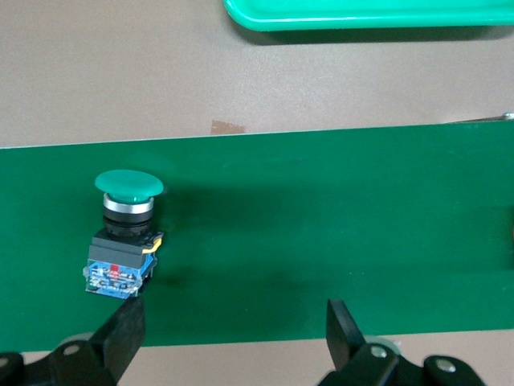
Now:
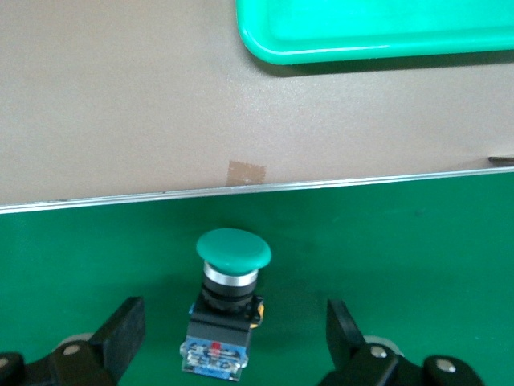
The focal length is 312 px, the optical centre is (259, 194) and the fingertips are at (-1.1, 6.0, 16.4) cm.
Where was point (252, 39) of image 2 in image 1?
[234, 7]
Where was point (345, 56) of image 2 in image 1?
[316, 26]
